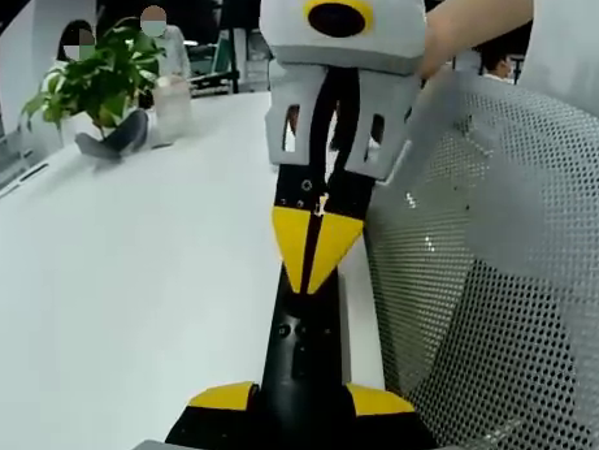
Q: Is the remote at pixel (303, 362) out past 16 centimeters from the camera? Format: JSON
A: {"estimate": false}
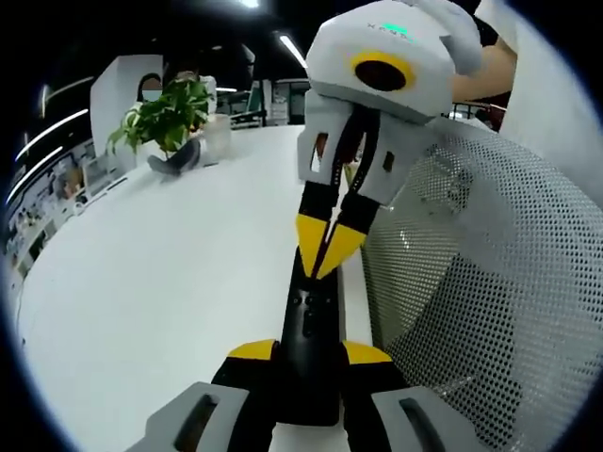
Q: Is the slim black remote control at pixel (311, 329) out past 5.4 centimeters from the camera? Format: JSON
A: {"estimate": true}
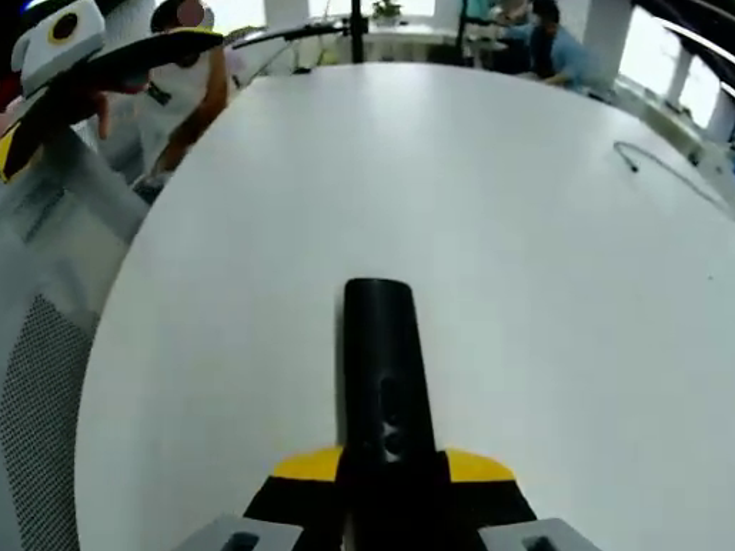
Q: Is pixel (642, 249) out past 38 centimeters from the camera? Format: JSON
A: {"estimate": false}
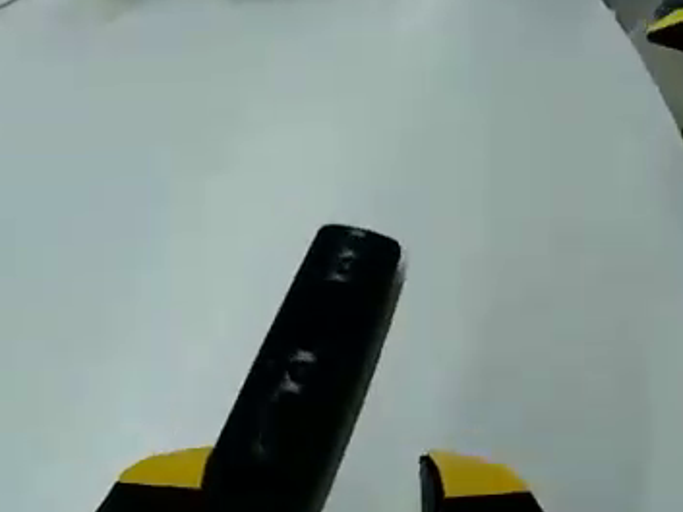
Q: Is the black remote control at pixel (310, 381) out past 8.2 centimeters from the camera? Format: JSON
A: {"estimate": true}
